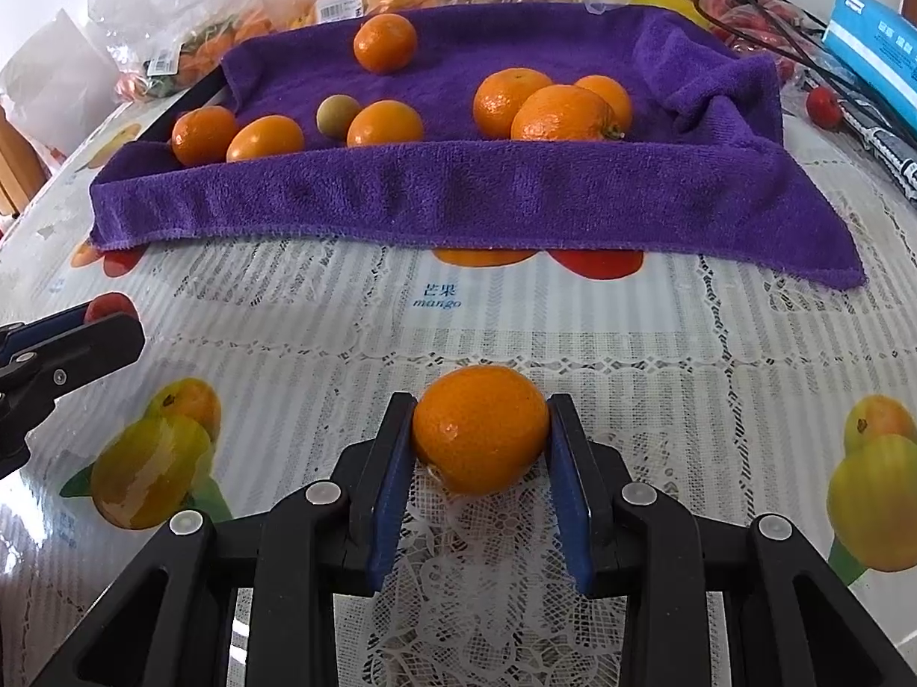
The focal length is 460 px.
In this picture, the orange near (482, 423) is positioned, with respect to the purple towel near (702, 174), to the left.
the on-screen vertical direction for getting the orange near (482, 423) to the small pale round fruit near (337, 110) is up
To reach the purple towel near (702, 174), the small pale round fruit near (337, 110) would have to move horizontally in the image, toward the right.
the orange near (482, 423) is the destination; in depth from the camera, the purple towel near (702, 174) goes closer
